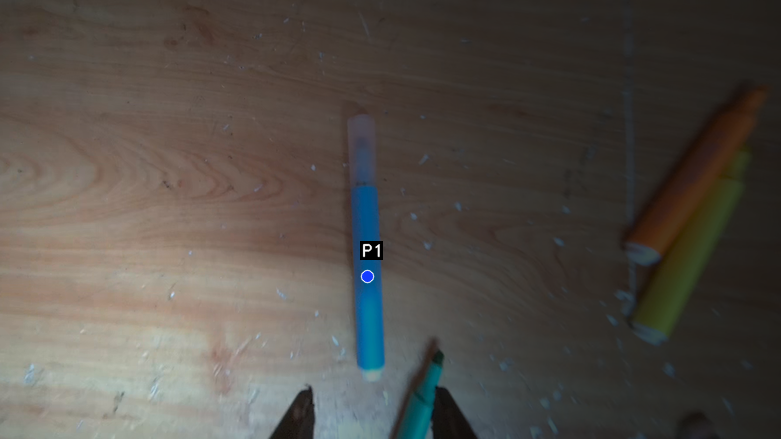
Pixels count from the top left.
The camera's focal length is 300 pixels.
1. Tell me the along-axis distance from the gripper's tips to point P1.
roughly 2.9 inches
